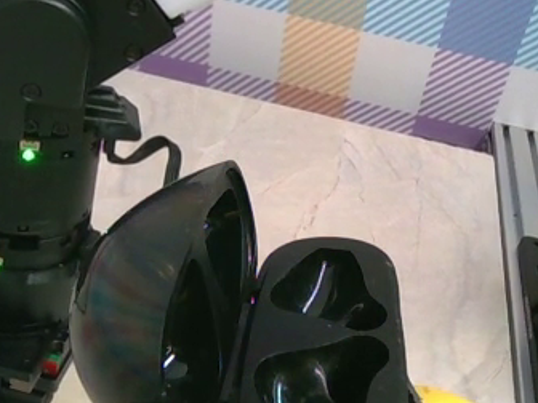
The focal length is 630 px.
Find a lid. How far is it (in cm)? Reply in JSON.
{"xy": [170, 280], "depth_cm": 6.7}
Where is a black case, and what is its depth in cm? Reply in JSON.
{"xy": [273, 371], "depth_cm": 7.4}
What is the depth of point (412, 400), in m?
0.079
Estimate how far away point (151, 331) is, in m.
0.064
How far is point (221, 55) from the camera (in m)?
0.768
